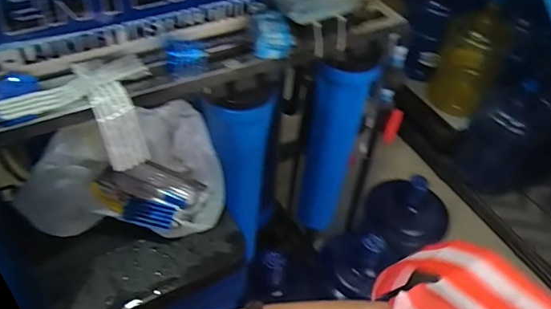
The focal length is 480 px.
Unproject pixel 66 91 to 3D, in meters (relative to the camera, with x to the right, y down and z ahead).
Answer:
(-0.291, -0.088, 0.673)

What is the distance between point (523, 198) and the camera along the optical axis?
1.939 m

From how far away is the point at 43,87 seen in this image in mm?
680

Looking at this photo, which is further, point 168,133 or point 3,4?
point 168,133

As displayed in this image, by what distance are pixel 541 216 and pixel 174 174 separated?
162.9 cm

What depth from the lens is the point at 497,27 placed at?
1.870 metres

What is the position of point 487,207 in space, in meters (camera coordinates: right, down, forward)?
(0.856, 0.214, 1.954)

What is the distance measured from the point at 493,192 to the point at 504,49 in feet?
1.874

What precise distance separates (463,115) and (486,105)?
0.136 m

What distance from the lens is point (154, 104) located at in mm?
721

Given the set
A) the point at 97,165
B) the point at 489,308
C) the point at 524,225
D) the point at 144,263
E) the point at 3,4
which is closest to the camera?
the point at 489,308

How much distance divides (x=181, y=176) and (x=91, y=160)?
6.40 inches

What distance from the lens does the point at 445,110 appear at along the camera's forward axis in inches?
79.31

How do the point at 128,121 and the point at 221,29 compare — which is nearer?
the point at 128,121

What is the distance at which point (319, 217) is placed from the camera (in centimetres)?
120.7

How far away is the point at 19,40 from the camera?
2.213 ft

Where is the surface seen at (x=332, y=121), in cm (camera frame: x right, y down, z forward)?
(12.2, -7.1, 103.8)

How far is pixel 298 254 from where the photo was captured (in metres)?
1.614

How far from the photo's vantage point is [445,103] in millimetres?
2021

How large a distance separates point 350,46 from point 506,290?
51.4 centimetres

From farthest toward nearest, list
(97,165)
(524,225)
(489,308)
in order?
1. (524,225)
2. (97,165)
3. (489,308)

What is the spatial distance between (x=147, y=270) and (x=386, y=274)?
377mm
